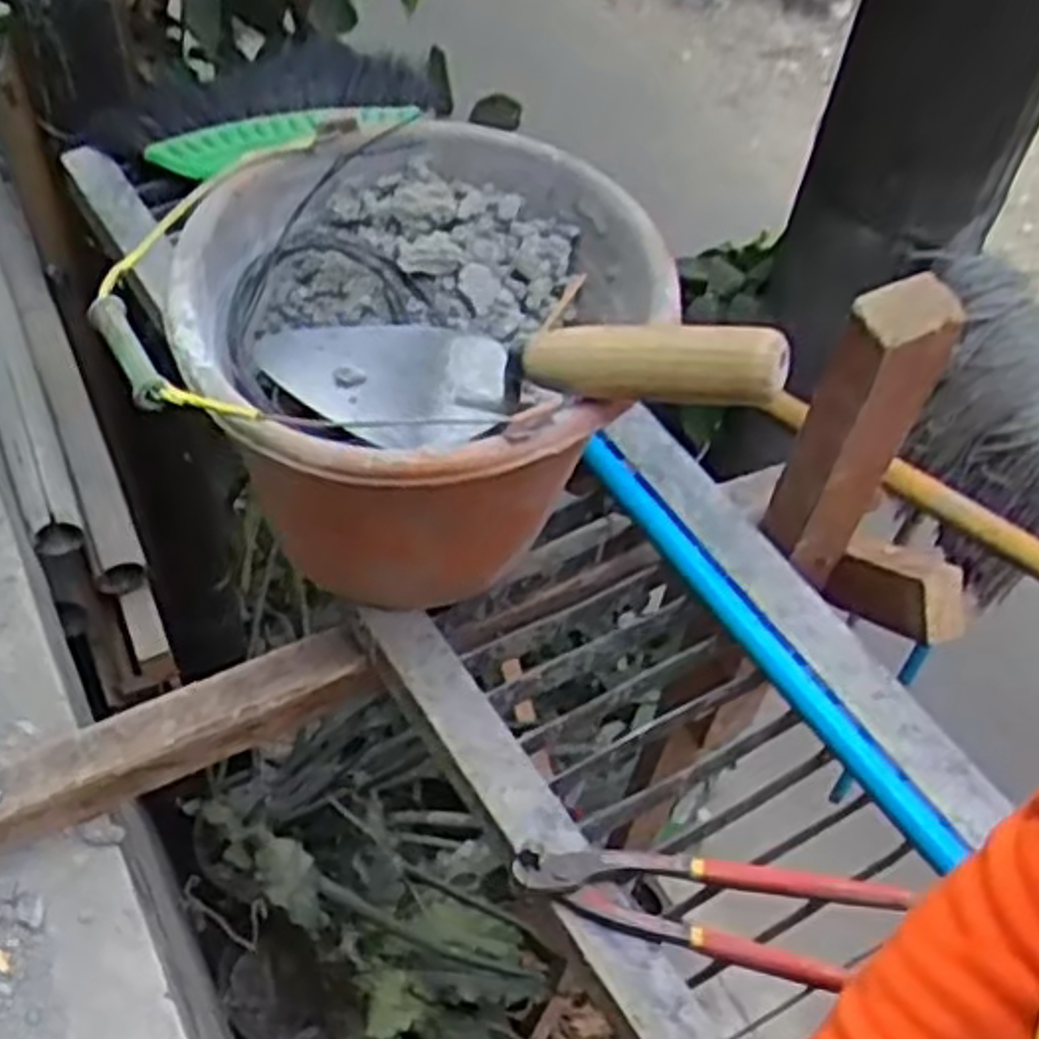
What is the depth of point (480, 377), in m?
0.579
